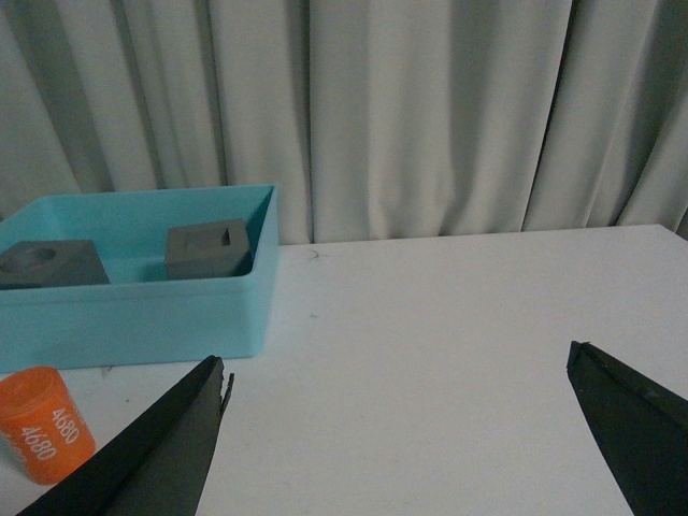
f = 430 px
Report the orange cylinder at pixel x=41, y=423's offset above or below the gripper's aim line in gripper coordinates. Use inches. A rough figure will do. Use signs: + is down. 7
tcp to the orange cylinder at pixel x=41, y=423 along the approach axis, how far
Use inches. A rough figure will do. 5
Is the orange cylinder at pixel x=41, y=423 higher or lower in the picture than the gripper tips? lower
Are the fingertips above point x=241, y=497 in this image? yes
